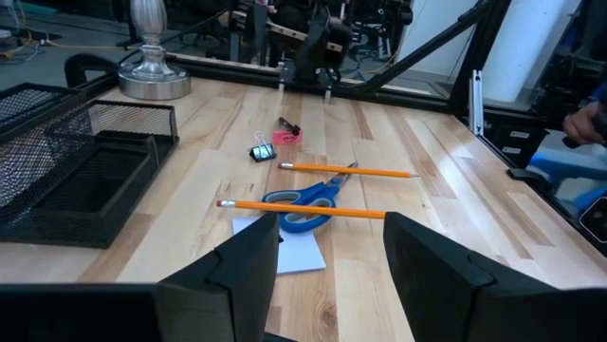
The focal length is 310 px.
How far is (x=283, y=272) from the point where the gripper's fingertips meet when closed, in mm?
175

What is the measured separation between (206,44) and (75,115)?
11.321ft

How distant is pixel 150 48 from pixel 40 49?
425.9 centimetres

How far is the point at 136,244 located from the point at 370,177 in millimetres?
297

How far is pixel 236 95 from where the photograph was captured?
0.640 meters

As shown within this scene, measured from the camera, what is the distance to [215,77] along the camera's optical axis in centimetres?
71.2

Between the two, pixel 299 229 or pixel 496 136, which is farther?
pixel 496 136

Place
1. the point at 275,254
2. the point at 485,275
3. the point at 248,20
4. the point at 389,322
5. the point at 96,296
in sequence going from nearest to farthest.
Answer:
the point at 96,296
the point at 485,275
the point at 275,254
the point at 389,322
the point at 248,20

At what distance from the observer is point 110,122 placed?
0.416 meters

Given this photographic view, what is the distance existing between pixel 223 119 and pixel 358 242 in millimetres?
334

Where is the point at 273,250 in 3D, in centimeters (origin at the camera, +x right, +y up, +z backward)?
(-1.0, -2.3, -9.4)

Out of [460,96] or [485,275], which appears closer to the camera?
[485,275]

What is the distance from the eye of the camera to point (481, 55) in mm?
678

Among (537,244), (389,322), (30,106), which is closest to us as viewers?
(389,322)

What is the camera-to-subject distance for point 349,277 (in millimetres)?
276

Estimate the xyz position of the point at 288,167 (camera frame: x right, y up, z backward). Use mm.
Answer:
(-23, 9, -417)

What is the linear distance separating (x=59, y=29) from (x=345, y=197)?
16.371 feet

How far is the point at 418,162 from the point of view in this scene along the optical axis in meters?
0.496

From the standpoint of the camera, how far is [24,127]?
0.243 metres

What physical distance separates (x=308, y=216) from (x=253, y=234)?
240 mm

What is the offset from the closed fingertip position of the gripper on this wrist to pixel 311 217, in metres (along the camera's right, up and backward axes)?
(-0.004, -0.026, -0.216)

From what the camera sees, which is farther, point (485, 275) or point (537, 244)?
point (537, 244)

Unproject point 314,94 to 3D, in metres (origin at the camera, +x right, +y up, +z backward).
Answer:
(0.021, 0.188, -0.723)

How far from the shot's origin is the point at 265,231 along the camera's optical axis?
0.088 metres

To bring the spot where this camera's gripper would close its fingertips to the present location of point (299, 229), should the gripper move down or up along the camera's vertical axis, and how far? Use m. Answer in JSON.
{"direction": "down", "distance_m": 0.035}

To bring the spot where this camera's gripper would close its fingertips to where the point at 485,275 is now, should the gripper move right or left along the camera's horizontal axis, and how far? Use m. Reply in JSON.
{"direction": "right", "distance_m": 0.026}

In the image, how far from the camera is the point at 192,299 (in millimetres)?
44
